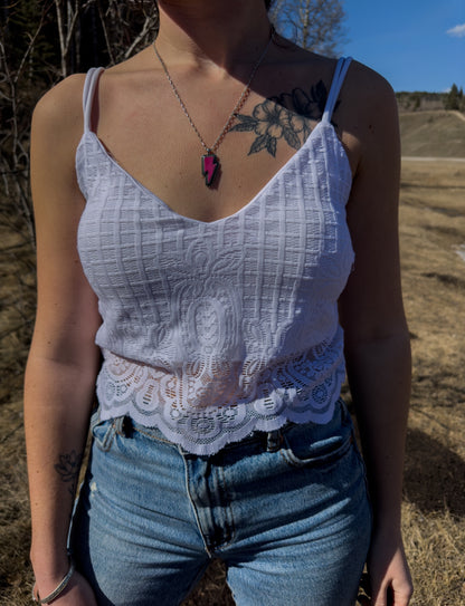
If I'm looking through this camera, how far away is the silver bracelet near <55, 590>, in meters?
0.846 m.
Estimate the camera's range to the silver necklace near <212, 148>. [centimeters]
84.2 cm.
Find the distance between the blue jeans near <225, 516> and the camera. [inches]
32.5 in.
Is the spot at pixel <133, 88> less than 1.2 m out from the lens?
Yes.
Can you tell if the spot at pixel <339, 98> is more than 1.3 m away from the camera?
No.
